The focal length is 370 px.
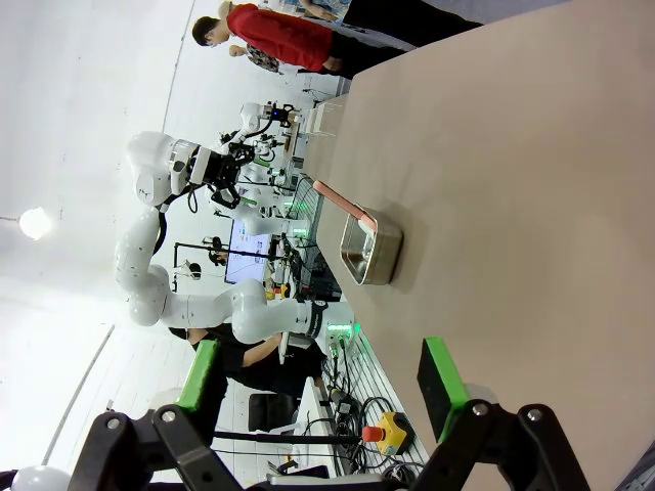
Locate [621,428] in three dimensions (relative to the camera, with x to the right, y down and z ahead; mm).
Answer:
(232, 139, 203)

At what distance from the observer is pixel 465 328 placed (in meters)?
0.443

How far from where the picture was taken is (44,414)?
2.098 m

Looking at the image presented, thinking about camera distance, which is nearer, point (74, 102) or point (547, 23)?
point (547, 23)

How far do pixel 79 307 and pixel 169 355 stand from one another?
1.389 meters

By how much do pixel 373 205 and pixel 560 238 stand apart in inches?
20.90

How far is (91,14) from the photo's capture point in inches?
109.41

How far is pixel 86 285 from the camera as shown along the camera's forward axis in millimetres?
3642

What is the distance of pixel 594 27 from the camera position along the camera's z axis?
0.259 meters

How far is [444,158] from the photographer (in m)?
0.549

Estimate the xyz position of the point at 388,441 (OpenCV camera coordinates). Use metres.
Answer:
(0.135, 0.427, 0.761)

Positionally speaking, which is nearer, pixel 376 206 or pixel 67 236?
pixel 376 206

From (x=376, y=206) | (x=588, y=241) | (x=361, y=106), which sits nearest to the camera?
(x=588, y=241)

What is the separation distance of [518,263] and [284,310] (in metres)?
0.871

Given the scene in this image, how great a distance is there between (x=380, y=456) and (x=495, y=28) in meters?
0.980

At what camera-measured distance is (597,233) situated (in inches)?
10.57

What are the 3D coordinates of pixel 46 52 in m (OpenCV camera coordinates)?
(-3.084, -2.192, 2.759)

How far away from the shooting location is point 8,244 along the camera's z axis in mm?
3259

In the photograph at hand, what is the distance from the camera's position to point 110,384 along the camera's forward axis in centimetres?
272.9

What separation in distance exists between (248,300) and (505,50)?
94.1 cm

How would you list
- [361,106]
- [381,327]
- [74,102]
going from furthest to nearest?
[74,102], [361,106], [381,327]

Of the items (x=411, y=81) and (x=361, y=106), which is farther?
(x=361, y=106)

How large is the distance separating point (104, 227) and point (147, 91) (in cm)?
152.9
